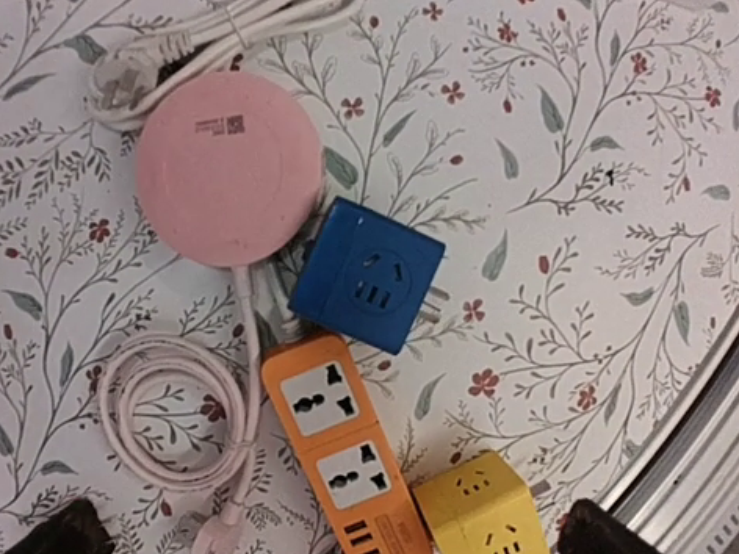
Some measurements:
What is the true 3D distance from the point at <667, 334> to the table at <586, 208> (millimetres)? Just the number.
111
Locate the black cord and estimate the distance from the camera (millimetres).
not in this picture
